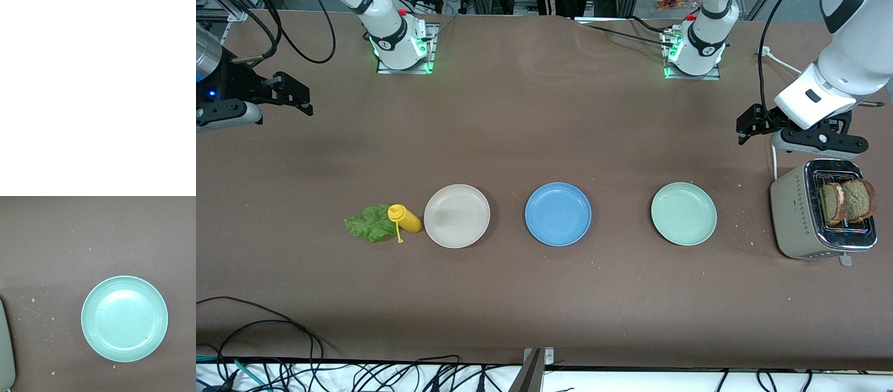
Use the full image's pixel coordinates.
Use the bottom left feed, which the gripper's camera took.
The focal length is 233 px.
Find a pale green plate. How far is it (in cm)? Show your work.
Pixel: (124, 318)
Endpoints: (81, 319), (168, 319)
Apparent size = 168 - 81 = 87 px
True size ≈ 19.8 cm
Depth = focal length * true size / apparent size = 233 * 19.8 / 87 = 53.0 cm
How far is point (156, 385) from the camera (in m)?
0.564
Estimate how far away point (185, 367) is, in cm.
55.8
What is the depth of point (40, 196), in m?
0.526
